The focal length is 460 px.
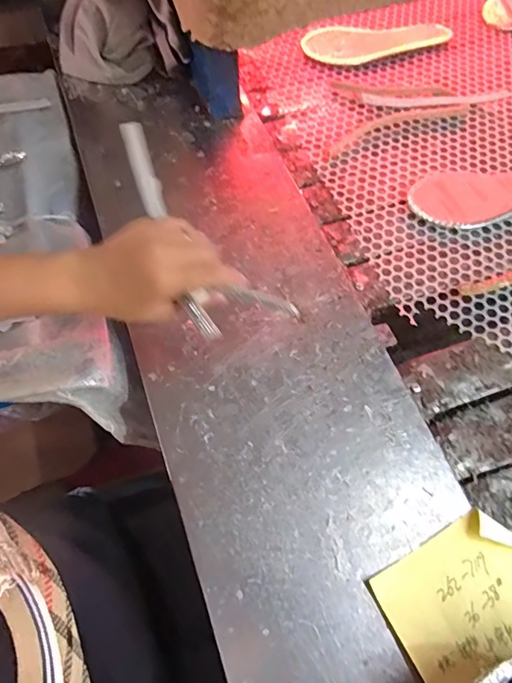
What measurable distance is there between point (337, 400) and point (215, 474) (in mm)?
134

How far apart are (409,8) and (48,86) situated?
56.4 centimetres

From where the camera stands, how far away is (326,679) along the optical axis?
0.33m

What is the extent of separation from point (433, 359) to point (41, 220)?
1.534ft

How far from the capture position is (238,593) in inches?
14.13

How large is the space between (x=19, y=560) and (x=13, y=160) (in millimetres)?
499

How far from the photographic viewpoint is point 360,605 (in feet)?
1.17

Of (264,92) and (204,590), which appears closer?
(204,590)

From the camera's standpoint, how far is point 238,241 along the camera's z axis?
1.700 ft

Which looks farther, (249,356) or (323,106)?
(323,106)

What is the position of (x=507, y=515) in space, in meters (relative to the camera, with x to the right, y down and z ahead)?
(0.230, 0.159, 0.416)

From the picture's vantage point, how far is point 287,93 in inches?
26.51

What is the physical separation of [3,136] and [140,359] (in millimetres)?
369

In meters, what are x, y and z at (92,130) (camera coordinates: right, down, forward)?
(-0.214, -0.276, 0.601)

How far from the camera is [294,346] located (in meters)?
0.46

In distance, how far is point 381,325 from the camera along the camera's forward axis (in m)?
0.51

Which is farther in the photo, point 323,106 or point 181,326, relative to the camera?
point 323,106

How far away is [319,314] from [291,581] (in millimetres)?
251

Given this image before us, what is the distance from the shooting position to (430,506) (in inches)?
15.34

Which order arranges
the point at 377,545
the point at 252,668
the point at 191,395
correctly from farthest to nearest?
the point at 191,395 → the point at 377,545 → the point at 252,668

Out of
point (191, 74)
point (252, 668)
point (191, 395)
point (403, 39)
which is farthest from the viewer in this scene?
point (403, 39)

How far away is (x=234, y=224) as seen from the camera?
0.53 m

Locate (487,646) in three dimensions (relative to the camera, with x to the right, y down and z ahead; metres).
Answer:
(0.173, 0.228, 0.339)
